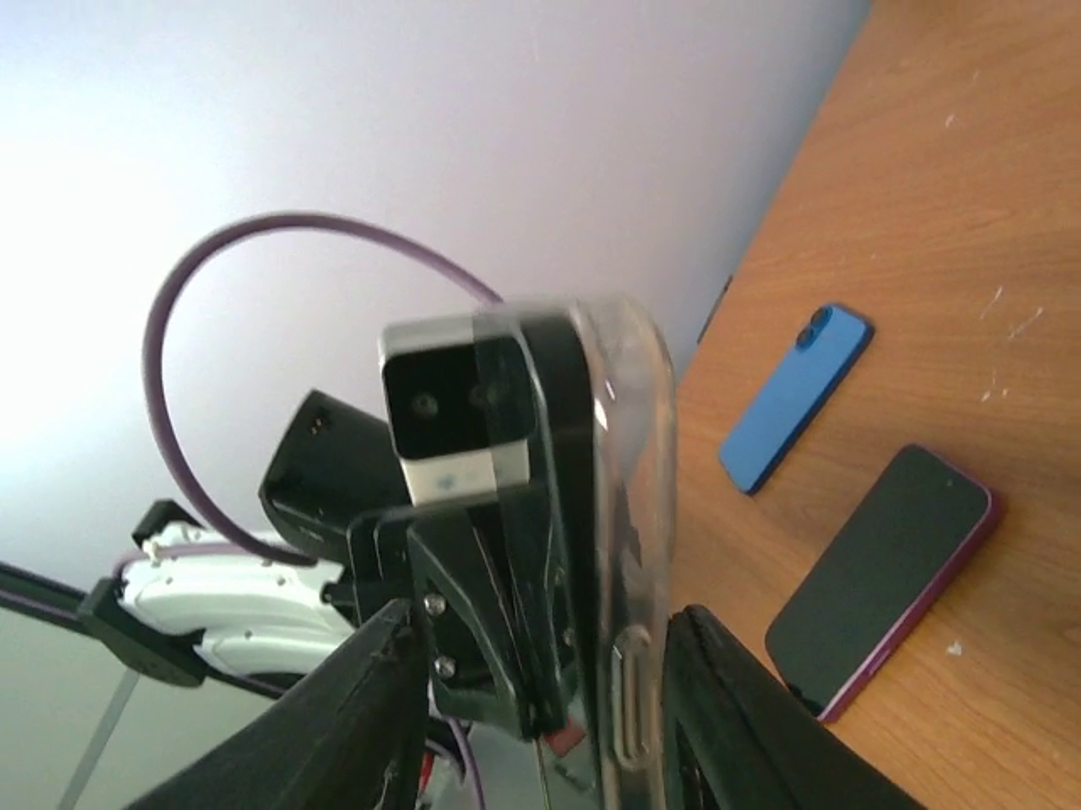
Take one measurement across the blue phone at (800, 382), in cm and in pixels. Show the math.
Physical size ≈ 14.5 cm
Opposite edges: (730, 476), (852, 314)
Size in the image = √((852 − 730)² + (476 − 314)²) = 203 px
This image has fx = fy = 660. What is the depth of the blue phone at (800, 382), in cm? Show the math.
Distance from the camera = focal length × physical size / size in the image = 660 × 14.5 / 203 = 47.1 cm
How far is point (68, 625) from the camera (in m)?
0.683
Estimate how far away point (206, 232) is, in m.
0.661
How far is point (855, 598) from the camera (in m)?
0.339
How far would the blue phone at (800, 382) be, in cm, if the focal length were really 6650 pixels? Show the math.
Distance from the camera = focal length × physical size / size in the image = 6650 × 14.5 / 203 = 475.0 cm
